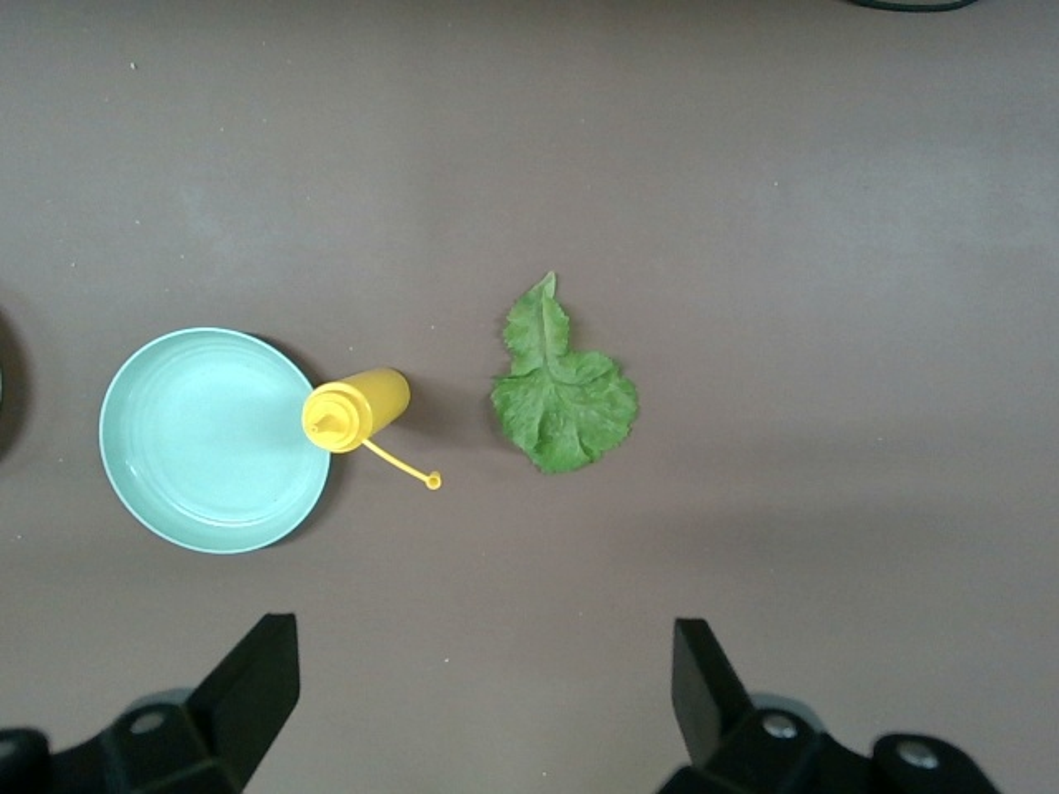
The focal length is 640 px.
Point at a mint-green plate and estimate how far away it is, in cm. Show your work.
Position in the image: (210, 462)
Endpoints: (182, 332), (240, 551)
Apparent size = sqrt((240 - 182)**2 + (551 - 332)**2) = 227 px
Actual size ~ 19.6 cm
Distance = focal length * actual size / apparent size = 640 * 19.6 / 227 = 55.3 cm
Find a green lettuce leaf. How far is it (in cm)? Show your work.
Position in the image: (565, 404)
Endpoints: (506, 321), (600, 453)
Apparent size = sqrt((600 - 506)**2 + (453 - 321)**2) = 162 px
Actual size ~ 14.2 cm
Distance = focal length * actual size / apparent size = 640 * 14.2 / 162 = 56.1 cm
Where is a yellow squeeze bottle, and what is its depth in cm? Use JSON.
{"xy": [343, 412], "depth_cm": 41.2}
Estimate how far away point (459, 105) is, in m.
0.529
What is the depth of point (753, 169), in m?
0.537
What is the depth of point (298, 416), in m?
0.556
